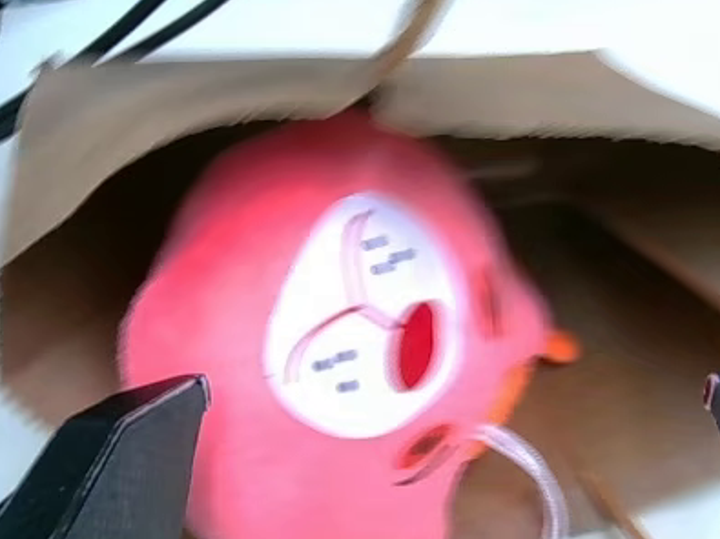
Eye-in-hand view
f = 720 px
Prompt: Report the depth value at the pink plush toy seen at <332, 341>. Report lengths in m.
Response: Roughly 0.13 meters

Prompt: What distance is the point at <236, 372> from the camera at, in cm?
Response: Roughly 12 centimeters

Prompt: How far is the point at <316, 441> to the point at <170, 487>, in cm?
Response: Roughly 4 centimeters

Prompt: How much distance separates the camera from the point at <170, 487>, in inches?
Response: Roughly 3 inches

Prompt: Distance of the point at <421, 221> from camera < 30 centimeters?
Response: Yes

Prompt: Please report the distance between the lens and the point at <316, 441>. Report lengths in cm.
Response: Roughly 13 centimeters

